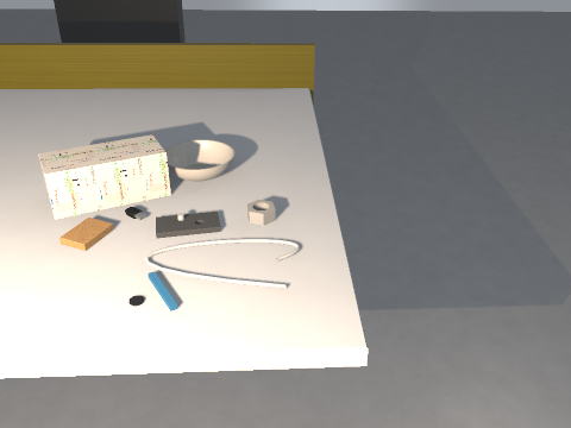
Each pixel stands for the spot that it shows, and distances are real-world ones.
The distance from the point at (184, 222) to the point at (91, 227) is 13.1 centimetres.
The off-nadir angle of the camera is 59°.
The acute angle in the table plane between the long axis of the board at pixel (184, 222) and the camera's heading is 79°.
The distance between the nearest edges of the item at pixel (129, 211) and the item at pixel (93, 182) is 2.3 centimetres.
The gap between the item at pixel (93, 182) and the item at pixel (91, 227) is 3.2 centimetres.
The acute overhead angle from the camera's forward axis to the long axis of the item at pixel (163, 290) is 31°.
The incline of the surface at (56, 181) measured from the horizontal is 90°.
